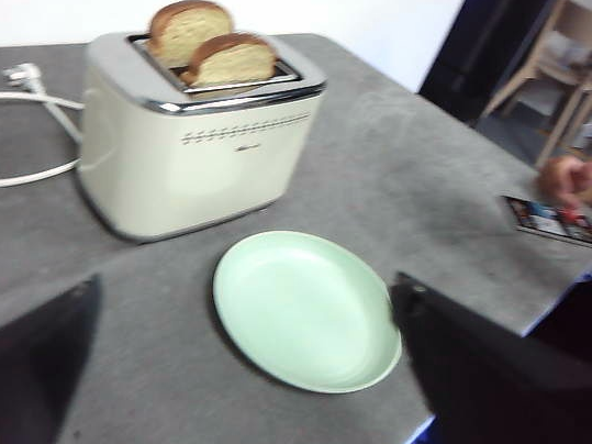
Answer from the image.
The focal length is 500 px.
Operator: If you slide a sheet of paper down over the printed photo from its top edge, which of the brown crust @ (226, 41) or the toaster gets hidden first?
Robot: the brown crust
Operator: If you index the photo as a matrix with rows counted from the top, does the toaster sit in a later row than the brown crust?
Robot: yes
